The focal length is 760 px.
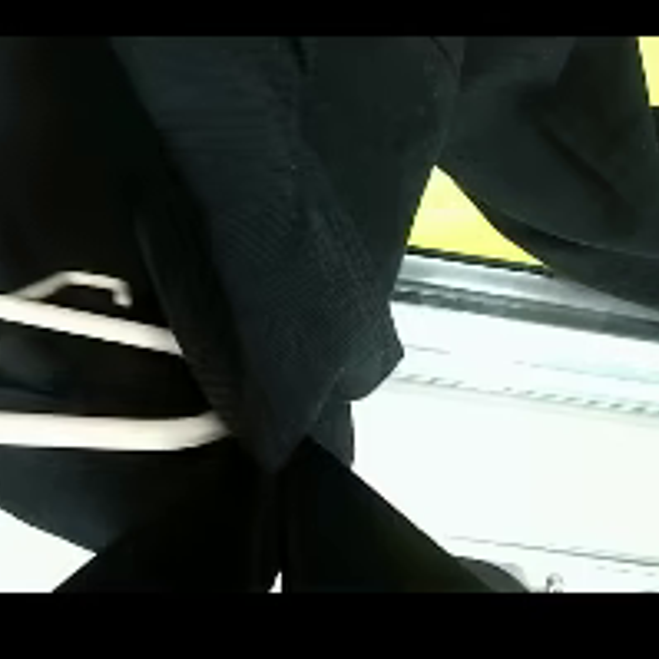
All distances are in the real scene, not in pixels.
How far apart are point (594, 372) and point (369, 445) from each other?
11.3 centimetres

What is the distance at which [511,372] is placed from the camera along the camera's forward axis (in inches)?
14.59

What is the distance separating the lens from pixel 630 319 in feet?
1.173

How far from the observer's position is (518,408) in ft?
1.251

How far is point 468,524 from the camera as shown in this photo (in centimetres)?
41.5

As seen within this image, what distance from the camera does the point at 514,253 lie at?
34.2 cm

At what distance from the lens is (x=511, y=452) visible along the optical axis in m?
0.394

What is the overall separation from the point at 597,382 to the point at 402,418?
94mm

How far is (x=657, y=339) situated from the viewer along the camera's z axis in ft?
1.186

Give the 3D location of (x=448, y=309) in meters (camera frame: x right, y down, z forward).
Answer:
(0.054, -0.009, 0.354)

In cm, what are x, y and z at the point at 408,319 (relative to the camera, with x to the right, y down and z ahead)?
(3.7, -0.5, 35.6)

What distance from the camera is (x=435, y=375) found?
0.371 m

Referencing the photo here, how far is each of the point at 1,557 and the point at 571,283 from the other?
13.44 inches

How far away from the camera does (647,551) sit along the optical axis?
42.3 centimetres

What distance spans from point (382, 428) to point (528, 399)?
7.2 cm

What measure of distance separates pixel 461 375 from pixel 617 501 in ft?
0.380

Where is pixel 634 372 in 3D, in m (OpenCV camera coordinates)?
(0.143, 0.021, 0.370)

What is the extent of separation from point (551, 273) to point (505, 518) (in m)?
0.142
